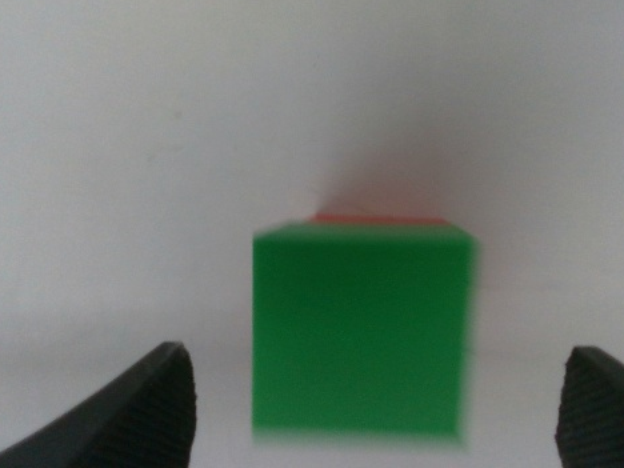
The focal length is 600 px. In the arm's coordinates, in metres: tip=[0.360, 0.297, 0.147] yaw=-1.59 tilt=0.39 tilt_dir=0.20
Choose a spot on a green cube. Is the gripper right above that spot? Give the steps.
Green cube: pixel (360, 330)
Where the gripper would land: (374, 381)
Error right in the image ≈ -0.002 m
Error up in the image ≈ 0.011 m
Image right, in the arm's axes = (cos(yaw), sin(yaw)) = (cos(-1.59), sin(-1.59)) = (-0.019, -1.000)
Image up, in the arm's axes = (-sin(yaw), cos(yaw)) = (1.000, -0.019)
Move = error right · image right + error up · image up = -0.002 · (-0.019, -1.000) + 0.011 · (1.000, -0.019) = (0.011, 0.002) m
Target = tip + move = (0.360, 0.297) + (0.011, 0.002) = (0.371, 0.299) m
Distance to move = √(0.011² + 0.002²) = 0.011 m
Lined up (within 0.02 m)? 0.011 < 0.02, so yes
